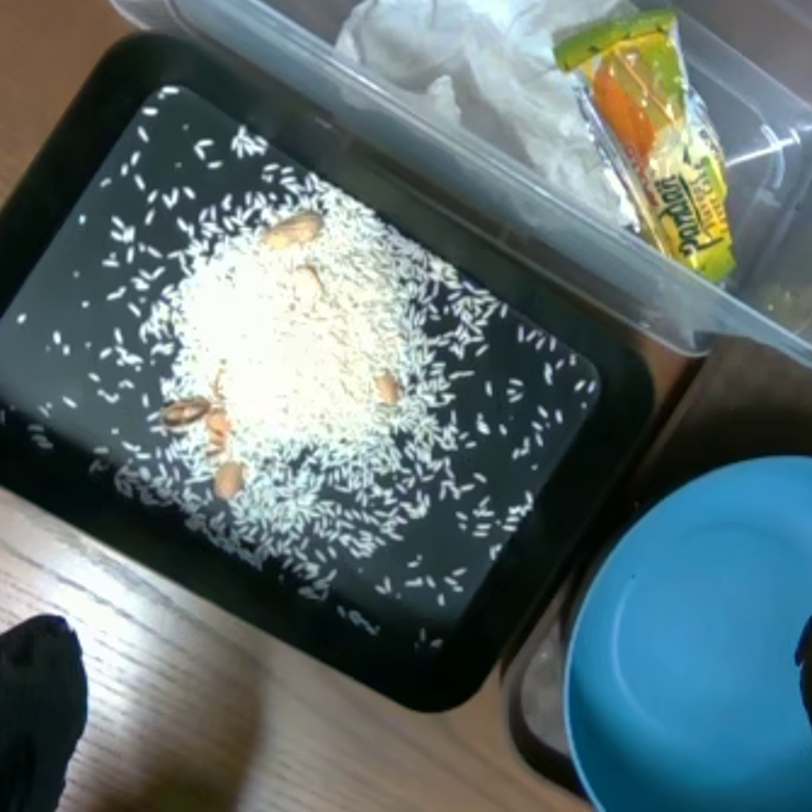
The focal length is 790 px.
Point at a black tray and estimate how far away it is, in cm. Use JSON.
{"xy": [422, 675], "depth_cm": 37.6}
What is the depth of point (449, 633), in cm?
38.1
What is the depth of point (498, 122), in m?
0.343
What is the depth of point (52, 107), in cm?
33.4
